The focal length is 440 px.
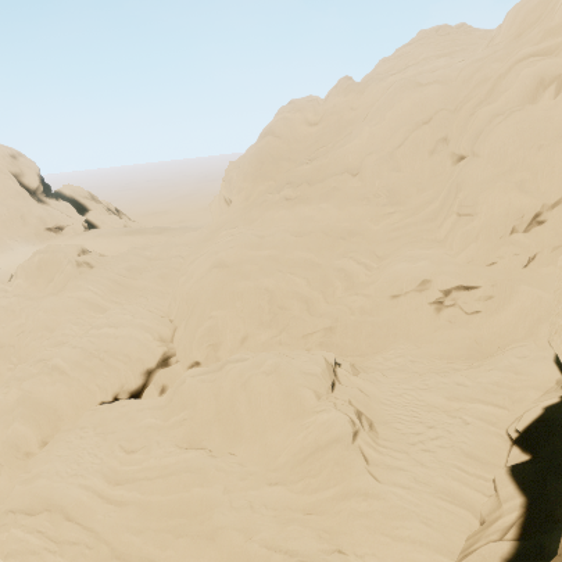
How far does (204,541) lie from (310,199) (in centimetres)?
1944

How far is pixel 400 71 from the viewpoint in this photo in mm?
29024

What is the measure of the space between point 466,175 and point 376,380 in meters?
10.7

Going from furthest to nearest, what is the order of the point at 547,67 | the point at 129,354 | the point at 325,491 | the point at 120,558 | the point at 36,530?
the point at 129,354 → the point at 547,67 → the point at 36,530 → the point at 120,558 → the point at 325,491

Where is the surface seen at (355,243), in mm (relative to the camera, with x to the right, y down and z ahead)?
(3865, -1897, 25052)

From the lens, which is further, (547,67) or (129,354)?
(129,354)

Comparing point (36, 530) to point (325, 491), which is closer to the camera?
point (325, 491)

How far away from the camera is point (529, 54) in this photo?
22907 millimetres

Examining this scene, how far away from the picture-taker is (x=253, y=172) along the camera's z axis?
3090 centimetres

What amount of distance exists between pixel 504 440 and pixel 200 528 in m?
11.2

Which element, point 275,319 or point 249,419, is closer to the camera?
point 249,419

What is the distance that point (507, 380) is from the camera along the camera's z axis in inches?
714

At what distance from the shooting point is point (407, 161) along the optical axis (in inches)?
1021

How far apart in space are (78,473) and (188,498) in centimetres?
584

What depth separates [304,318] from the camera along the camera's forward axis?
23495 mm

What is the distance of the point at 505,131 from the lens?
2155 centimetres

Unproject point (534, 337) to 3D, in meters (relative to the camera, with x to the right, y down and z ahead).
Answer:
(10.59, 2.54, 20.30)

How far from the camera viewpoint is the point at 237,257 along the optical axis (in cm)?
2544

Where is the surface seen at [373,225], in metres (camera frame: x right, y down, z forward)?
(4.89, -2.89, 25.64)

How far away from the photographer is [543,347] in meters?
19.8

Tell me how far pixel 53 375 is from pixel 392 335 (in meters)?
18.7

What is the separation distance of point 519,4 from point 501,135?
372 inches

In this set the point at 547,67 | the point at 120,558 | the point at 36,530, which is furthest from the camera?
the point at 547,67
